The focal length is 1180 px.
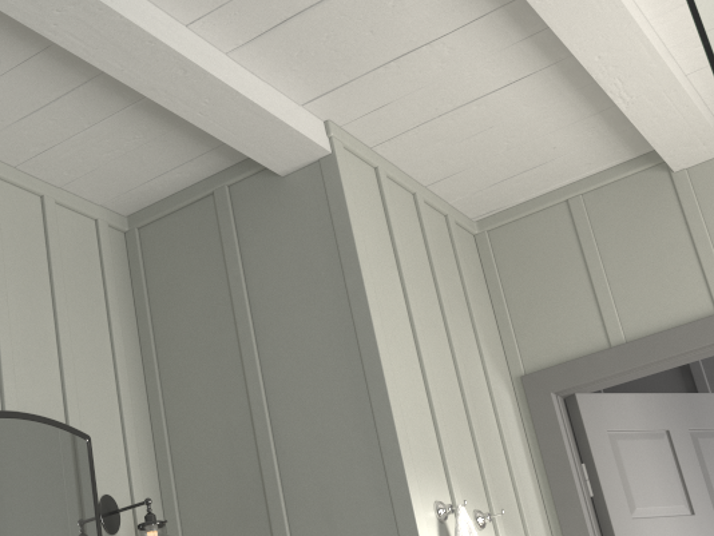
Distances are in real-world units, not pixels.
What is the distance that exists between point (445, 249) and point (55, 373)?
141 cm

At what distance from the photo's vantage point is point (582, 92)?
11.7ft

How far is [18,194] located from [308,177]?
0.82 metres

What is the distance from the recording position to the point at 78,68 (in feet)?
9.49

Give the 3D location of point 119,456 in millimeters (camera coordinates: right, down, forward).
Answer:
(-659, 527, 3234)

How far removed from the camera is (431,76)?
3302 millimetres

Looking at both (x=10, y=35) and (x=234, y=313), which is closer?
(x=10, y=35)

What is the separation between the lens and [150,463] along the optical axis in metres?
3.35

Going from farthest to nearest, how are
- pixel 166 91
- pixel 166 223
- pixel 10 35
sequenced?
pixel 166 223, pixel 166 91, pixel 10 35

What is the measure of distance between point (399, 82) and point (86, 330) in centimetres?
111

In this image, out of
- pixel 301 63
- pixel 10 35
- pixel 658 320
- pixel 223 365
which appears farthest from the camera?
pixel 658 320

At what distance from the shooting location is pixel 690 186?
3939mm

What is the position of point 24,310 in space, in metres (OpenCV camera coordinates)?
(-0.89, 0.11, 3.09)

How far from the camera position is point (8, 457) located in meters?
2.81

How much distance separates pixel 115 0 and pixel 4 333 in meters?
0.93

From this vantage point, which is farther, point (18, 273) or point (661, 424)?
point (661, 424)

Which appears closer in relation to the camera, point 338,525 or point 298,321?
point 338,525

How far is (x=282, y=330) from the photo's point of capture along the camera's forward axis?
130 inches

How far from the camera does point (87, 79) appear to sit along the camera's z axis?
9.65 feet

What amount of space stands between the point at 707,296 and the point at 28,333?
6.83 ft

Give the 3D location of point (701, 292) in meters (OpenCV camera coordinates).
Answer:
(1.05, 0.08, 3.84)

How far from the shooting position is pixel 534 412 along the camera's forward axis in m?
3.96

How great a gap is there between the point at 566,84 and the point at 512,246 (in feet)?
2.66
